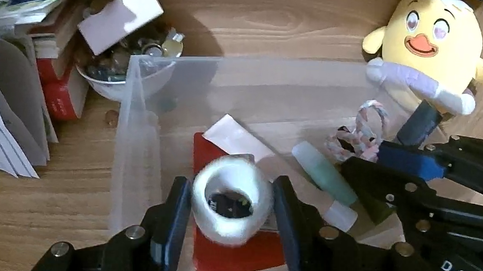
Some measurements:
Q1. Set the gripper width for the tape roll: how wide is it, in meters?
A1. 0.038

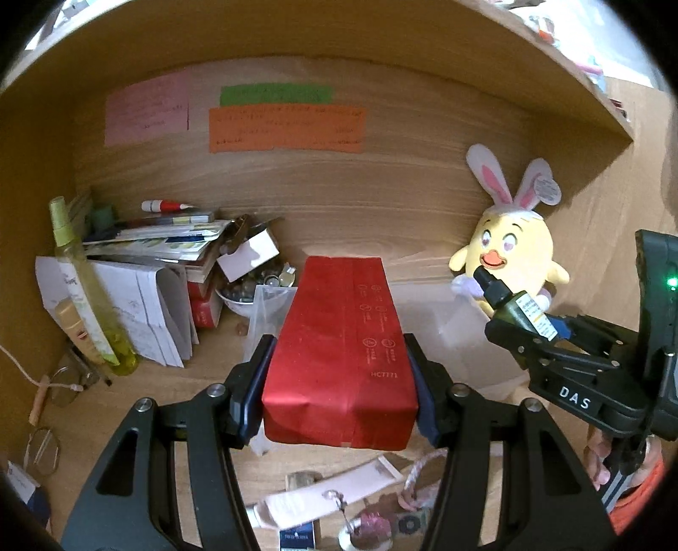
Q2. Set the gripper width for the red box located at (340, 383): how wide is it, in meters?
A2. 0.053

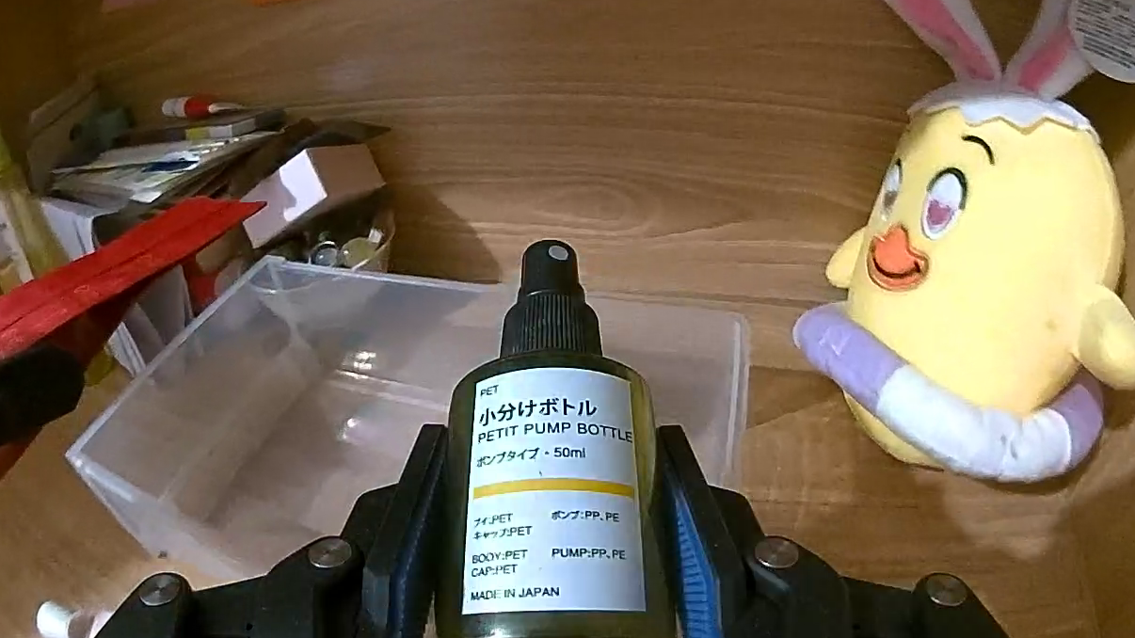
Q3. Set the gripper width for the white label located at (554, 505): how wide is it, in meters?
A3. 0.027

